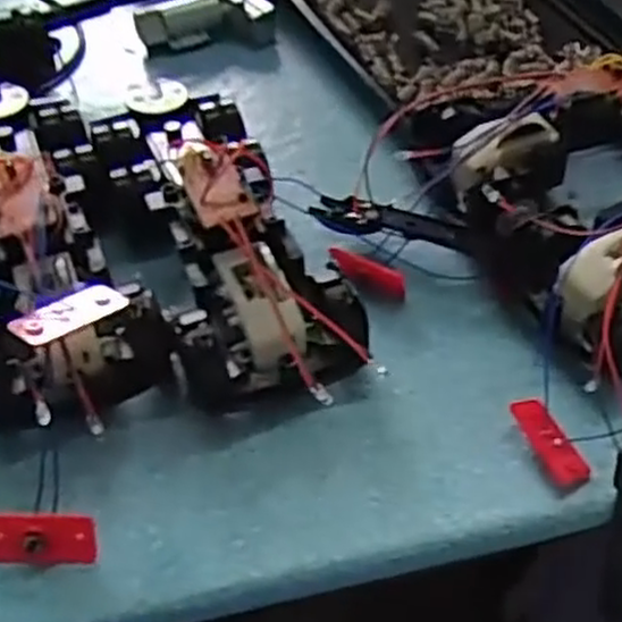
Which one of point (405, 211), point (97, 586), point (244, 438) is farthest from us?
point (405, 211)

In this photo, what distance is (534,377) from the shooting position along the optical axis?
34.9 cm

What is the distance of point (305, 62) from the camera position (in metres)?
0.53

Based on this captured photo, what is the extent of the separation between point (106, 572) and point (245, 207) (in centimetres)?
14.7

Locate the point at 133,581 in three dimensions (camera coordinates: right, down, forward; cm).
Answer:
(-6.1, 9.3, 29.6)

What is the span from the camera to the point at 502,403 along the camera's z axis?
1.114 ft

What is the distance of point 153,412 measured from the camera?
345 millimetres

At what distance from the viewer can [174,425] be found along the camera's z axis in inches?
13.54

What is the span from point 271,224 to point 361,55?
20.2 centimetres

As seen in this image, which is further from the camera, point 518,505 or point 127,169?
point 127,169

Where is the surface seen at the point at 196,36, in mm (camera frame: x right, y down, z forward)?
(-68, -166, 546)

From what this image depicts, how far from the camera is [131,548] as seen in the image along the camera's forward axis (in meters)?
0.31

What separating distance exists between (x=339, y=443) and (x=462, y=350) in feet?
0.23

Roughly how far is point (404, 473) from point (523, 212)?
0.470 ft

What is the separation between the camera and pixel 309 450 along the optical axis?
332mm

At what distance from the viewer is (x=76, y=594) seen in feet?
0.96

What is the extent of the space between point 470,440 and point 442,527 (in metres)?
0.04

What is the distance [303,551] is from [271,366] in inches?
2.93

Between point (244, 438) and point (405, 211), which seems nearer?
point (244, 438)

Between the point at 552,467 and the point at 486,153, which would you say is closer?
the point at 552,467

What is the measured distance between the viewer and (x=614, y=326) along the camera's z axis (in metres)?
0.32

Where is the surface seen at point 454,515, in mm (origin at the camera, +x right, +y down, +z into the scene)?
(53, 75, 307)

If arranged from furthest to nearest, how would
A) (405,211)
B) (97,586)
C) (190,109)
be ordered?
(190,109), (405,211), (97,586)
